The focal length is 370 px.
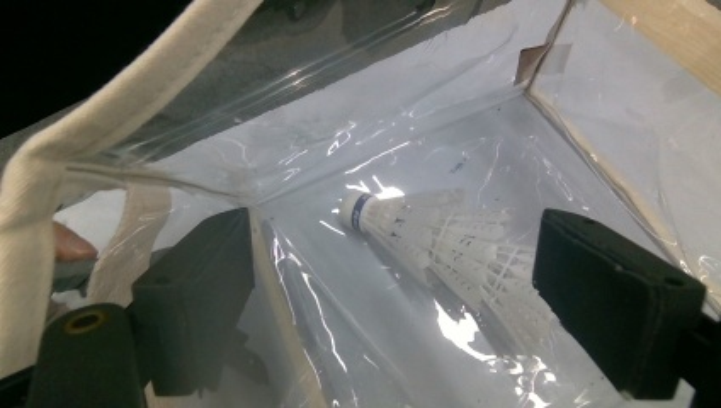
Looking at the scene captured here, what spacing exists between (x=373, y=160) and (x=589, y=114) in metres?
0.168

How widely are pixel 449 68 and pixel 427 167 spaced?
9.7cm

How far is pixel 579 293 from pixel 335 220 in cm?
19.9

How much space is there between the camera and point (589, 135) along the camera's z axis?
0.892 feet

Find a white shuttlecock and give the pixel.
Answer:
(442, 237)

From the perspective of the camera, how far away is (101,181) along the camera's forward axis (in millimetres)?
91

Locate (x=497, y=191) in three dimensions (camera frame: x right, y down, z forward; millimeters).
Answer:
(98, -9, 263)

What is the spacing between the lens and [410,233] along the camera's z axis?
22.9 cm

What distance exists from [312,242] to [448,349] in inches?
4.45

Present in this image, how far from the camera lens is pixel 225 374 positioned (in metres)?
0.233

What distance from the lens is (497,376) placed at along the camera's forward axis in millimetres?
215

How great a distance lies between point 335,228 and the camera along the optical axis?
26.5 cm

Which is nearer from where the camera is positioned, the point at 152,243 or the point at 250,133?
the point at 152,243

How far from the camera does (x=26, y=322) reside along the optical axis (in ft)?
0.236

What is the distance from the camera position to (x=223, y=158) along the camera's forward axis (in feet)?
0.990

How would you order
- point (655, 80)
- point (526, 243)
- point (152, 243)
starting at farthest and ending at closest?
point (655, 80), point (526, 243), point (152, 243)

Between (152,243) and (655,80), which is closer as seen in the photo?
(152,243)

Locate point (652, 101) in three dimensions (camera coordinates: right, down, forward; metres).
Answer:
(0.221, -0.078, 0.278)
